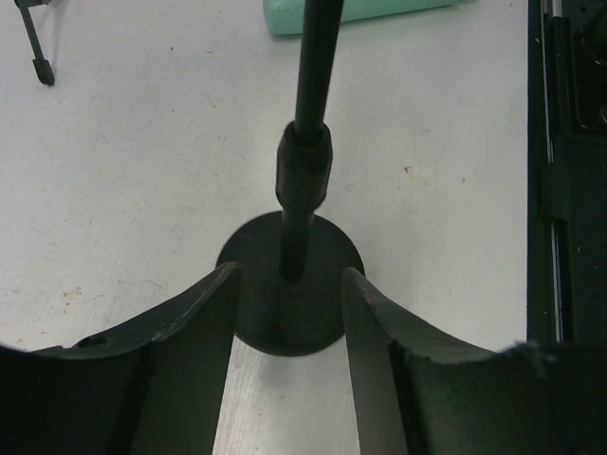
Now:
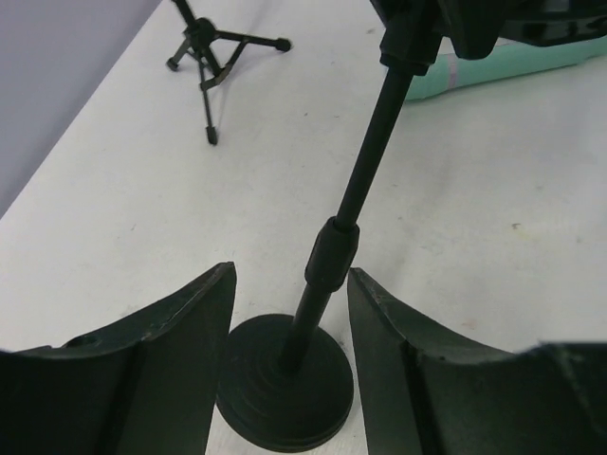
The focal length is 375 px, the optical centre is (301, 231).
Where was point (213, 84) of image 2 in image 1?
[39, 3]
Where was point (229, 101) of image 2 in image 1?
[67, 28]
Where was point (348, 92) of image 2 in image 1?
[221, 23]
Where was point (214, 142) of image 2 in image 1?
[50, 81]
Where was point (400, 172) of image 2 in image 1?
[287, 116]
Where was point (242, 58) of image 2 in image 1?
out of view
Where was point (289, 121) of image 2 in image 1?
[151, 56]
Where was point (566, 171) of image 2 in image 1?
[449, 112]
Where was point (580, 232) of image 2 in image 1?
[464, 172]
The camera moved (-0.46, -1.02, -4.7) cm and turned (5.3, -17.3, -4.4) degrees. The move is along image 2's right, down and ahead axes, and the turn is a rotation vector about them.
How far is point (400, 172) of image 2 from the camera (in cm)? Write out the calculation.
Same point in image 1: (287, 116)
Lens distortion: small
With the camera's turn undone = (287, 116) rotated by (-5.3, 17.3, 4.4) degrees = (409, 153)
Parallax in y = 153 − 172 = -19 px
Pixels from centre = 153 − 231 = -78 px
Depth = (focal length × move down − pixels from centre × move ahead) ÷ parallax = (375 × (-1.02) − (-78) × (-4.7)) ÷ (-19) = (-382.5 − 366.6) ÷ (-19) = -749.1 ÷ (-19) = 39.4 cm
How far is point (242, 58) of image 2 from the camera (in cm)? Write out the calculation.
Same point in image 1: out of view, so can't triangulate
Estimated depth ≈ 52.0 cm
